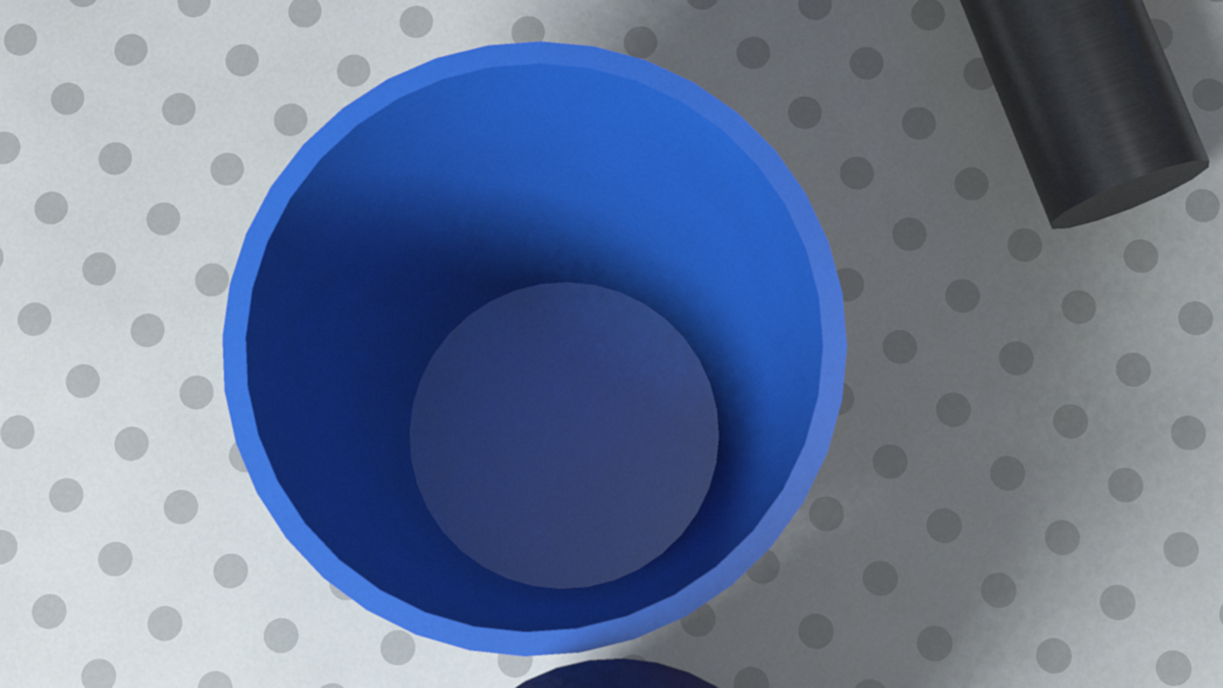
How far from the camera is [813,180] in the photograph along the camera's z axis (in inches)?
15.61

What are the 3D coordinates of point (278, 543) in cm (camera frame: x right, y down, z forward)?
(-5.4, 3.2, 38.8)

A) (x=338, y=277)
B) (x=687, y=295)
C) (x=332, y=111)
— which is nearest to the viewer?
(x=338, y=277)

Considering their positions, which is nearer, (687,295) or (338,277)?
(338,277)

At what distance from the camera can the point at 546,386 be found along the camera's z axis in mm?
388

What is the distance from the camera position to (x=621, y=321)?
38.9 centimetres

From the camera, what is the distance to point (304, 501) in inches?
12.19

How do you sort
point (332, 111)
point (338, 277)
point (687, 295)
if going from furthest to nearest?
point (332, 111)
point (687, 295)
point (338, 277)

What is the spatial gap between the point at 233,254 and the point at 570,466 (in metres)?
0.067

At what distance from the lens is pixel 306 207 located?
1.036 feet

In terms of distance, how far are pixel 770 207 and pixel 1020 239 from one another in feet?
0.303

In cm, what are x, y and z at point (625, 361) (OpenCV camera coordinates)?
(0.2, 0.3, 38.8)

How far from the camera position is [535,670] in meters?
0.383

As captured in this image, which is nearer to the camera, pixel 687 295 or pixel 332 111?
pixel 687 295

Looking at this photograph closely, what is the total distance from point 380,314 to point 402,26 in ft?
0.217

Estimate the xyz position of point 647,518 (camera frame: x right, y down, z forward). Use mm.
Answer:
(6, 28, 383)

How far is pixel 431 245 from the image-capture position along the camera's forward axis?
0.358 m

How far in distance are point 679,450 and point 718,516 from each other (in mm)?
36

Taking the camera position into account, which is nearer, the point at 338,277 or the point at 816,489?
the point at 338,277

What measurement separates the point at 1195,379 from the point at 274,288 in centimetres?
15.7

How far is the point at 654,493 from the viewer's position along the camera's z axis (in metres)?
0.384

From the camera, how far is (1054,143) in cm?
37.4

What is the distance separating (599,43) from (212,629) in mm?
116
